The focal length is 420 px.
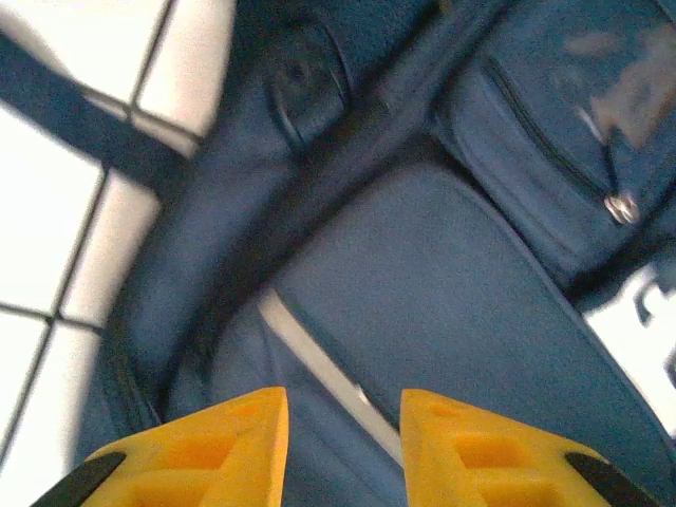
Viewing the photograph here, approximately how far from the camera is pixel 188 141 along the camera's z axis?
199 mm

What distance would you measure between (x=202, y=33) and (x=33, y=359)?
16.8 centimetres

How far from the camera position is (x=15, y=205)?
0.572 ft

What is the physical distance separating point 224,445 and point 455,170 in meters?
0.16

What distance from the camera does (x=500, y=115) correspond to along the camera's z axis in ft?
0.61

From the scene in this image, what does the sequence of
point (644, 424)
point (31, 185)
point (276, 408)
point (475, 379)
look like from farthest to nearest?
point (644, 424) → point (475, 379) → point (31, 185) → point (276, 408)

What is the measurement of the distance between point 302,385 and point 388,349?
1.66 inches

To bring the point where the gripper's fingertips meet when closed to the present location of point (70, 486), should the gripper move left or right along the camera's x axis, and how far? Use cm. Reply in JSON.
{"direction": "left", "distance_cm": 3.7}

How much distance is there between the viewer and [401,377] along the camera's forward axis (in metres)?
0.20

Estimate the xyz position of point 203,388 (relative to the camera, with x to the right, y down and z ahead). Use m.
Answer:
(-0.061, 0.061, 0.191)

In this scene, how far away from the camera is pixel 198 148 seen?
0.20 metres

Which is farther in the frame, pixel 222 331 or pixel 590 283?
pixel 590 283

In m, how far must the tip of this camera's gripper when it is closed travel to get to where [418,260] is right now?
0.11

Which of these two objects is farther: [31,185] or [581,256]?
[581,256]

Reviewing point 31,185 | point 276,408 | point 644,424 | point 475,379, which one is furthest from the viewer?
point 644,424

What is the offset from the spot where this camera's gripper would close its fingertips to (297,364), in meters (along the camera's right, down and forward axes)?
(-0.019, 0.014, 0.091)

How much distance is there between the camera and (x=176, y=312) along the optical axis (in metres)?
0.19

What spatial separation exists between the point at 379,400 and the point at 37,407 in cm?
15.5

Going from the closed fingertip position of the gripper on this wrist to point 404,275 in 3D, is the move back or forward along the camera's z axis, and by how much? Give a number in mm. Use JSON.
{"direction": "forward", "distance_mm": 97}

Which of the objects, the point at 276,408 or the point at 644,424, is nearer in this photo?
the point at 276,408

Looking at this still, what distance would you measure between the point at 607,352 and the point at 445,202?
130mm

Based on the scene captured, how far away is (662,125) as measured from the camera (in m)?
0.21

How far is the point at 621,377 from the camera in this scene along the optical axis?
230 millimetres

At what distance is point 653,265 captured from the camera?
0.23 metres

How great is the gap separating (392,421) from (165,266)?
0.423ft

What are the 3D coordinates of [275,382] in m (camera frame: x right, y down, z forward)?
(-0.027, 0.056, 0.185)

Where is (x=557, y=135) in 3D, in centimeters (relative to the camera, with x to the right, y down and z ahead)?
(10.5, -5.7, 19.7)
